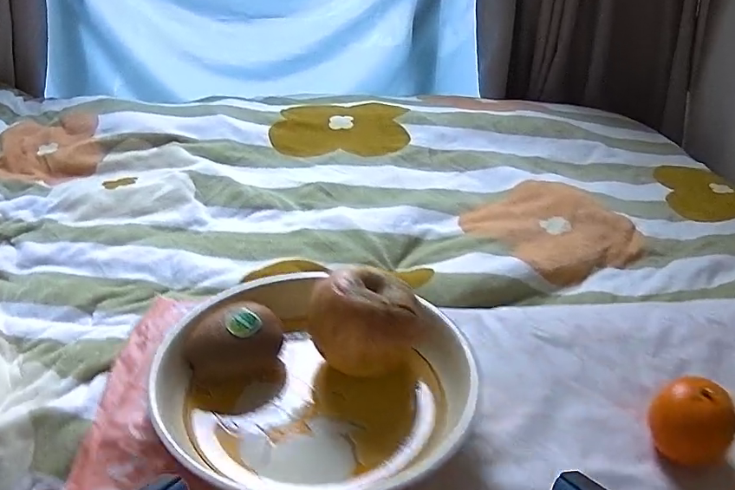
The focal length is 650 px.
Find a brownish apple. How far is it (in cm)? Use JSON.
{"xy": [367, 320], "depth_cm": 38.3}
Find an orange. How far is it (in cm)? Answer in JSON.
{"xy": [692, 420], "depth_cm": 35.3}
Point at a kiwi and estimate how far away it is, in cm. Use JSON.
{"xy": [234, 346], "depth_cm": 39.8}
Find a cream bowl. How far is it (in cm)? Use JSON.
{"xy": [445, 420], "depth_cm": 38.5}
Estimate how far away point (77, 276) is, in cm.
84.7
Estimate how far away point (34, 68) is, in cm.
141.6
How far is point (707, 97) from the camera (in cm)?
136.7
